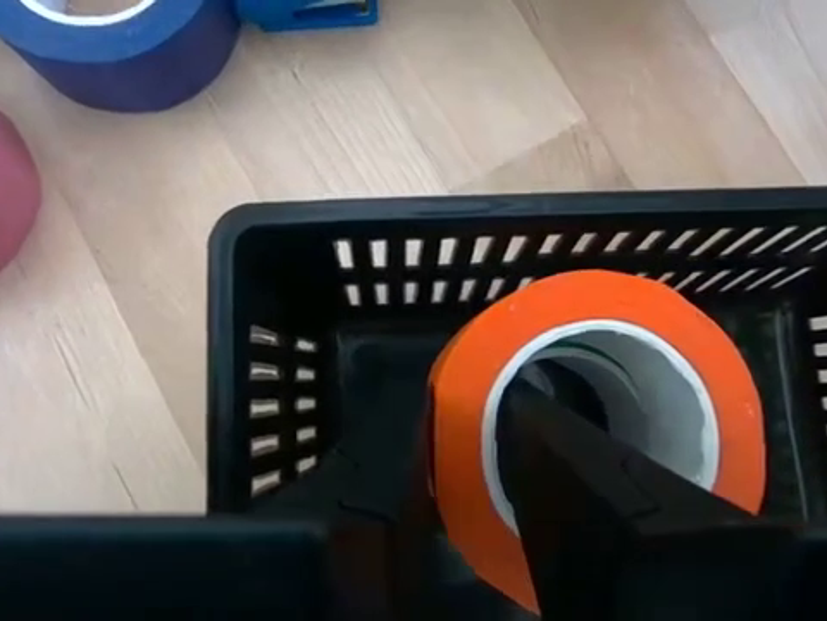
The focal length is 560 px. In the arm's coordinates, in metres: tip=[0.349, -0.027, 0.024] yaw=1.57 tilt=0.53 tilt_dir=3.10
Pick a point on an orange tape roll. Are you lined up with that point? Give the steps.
Orange tape roll: at (593, 311)
Where the gripper would land: (472, 405)
Offset right in the picture ≈ 0.018 m
Offset up in the picture ≈ 0.015 m
Picture right, in the arm's axes = (cos(yaw), sin(yaw)) = (cos(1.57), sin(1.57)) = (0.001, 1.000)
Picture up, in the arm's axes = (-sin(yaw), cos(yaw)) = (-1.000, 0.001)
Move = offset right × picture right + offset up × picture up = 0.018 × (0.001, 1.000) + 0.015 × (-1.000, 0.001) = (-0.015, 0.018) m
Target = tip + move = (0.349, -0.027) + (-0.015, 0.018) = (0.334, -0.009) m
Distance to move = √((-0.015)² + 0.018²) = 0.023 m
Lined up (within 0.02 m)? 0.023 ≥ 0.02, so no
